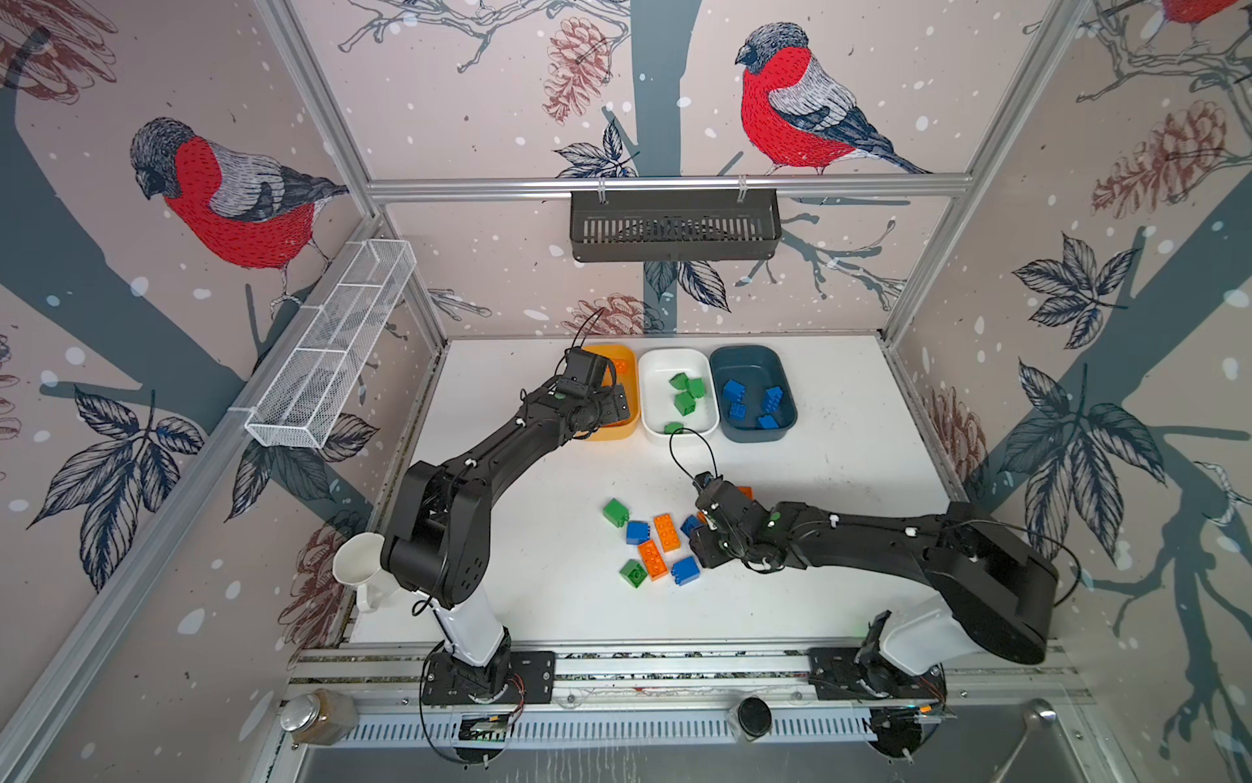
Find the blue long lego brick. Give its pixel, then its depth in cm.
(773, 396), 103.4 cm
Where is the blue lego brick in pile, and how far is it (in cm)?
(634, 528), 89.5 cm
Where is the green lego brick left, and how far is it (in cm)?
(617, 514), 90.2 cm
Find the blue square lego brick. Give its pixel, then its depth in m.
(734, 391), 1.087 m
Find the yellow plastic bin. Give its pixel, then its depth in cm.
(627, 352), 112.0 cm
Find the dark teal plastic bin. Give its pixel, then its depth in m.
(756, 403), 1.086 m
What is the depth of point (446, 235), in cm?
105.5
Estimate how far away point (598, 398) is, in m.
0.846
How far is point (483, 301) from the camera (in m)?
1.192
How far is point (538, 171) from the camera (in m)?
0.958
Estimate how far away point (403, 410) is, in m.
1.133
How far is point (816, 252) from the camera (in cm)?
110.4
